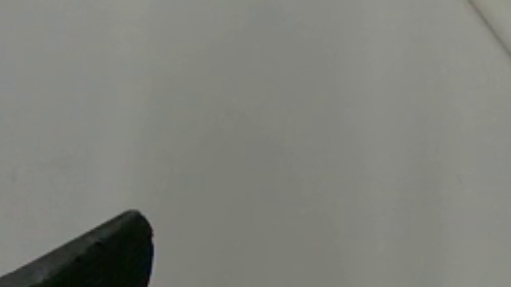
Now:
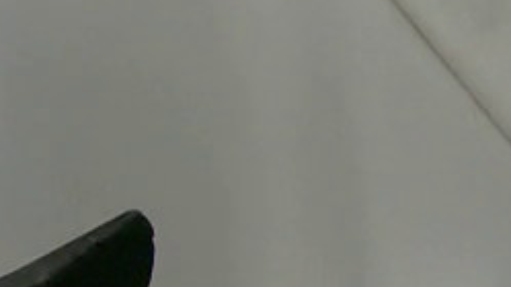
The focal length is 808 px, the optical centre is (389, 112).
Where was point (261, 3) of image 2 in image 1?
[397, 57]
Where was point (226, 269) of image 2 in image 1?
out of view
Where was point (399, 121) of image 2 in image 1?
out of view
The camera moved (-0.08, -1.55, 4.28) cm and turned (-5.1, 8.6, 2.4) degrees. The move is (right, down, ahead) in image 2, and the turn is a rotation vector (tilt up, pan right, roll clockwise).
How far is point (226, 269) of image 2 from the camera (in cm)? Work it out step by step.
Same point in image 1: out of view, so can't triangulate
Estimated depth ≈ 36.5 cm
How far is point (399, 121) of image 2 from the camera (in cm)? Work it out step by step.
Same point in image 1: out of view, so can't triangulate
Estimated depth ≈ 42.5 cm
